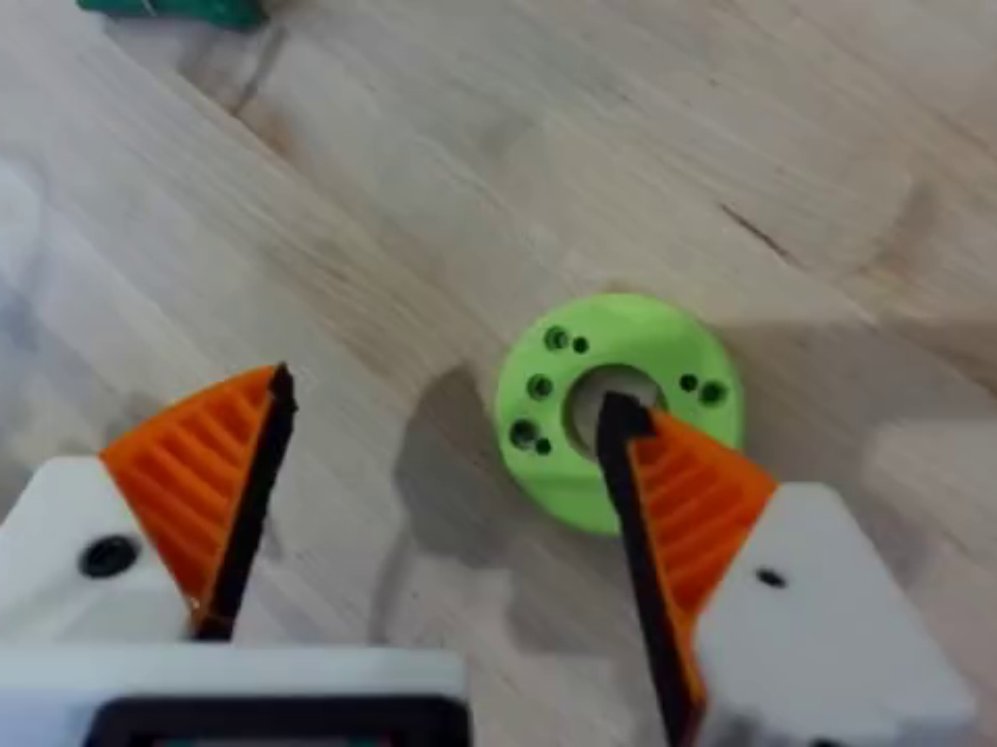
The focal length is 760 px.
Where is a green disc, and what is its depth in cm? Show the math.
Position in the image: (590, 353)
Endpoints: (511, 472), (711, 333)
Span in pixels = √((711 − 511)² + (472 − 333)²) = 244 px
Real span ≈ 8.7 cm
Distance from the camera = focal length × real span ÷ span in pixels = 760 × 8.7 ÷ 244 = 27.1 cm
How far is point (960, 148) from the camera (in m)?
0.259
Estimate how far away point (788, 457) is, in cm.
27.4
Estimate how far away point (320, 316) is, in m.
0.329
